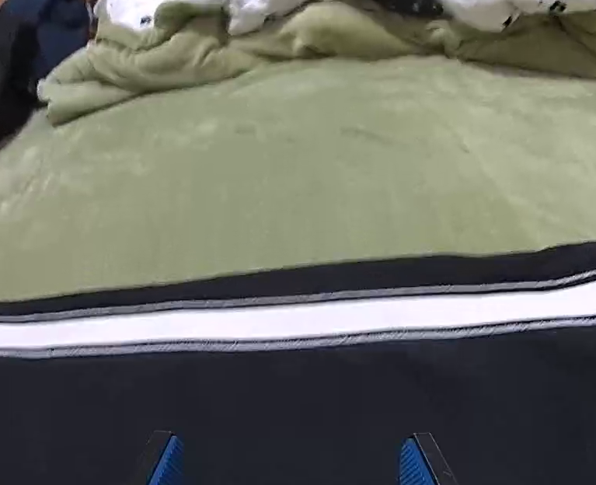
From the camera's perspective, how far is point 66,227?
1.755 feet

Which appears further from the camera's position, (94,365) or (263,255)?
(263,255)

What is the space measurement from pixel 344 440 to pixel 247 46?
714 millimetres

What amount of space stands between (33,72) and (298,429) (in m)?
1.06

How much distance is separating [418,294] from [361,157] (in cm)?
22.6

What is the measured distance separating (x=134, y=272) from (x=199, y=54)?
19.98 inches

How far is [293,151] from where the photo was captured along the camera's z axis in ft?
1.78

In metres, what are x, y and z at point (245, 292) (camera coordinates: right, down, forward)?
(-0.040, 0.037, 0.357)

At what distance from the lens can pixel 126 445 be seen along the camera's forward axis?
271 millimetres

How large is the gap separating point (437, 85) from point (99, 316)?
1.731ft

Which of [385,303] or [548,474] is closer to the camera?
[548,474]

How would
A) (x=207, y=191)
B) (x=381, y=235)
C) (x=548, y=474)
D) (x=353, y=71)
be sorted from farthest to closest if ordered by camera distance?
(x=353, y=71) → (x=207, y=191) → (x=381, y=235) → (x=548, y=474)

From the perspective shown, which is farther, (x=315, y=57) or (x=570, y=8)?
(x=315, y=57)

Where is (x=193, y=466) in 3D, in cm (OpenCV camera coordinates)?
(-6.2, 13.0, 25.5)

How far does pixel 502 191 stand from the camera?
1.390ft

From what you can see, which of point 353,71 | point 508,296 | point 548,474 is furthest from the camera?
point 353,71

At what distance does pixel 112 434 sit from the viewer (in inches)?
10.99

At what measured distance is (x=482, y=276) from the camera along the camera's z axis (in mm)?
323

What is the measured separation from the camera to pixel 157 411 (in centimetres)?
28.6

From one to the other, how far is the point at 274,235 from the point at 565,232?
0.842 ft

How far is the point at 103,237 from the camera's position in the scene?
0.49 metres

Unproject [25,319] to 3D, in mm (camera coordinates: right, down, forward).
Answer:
(-255, 63, 392)

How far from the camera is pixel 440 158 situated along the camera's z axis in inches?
18.90
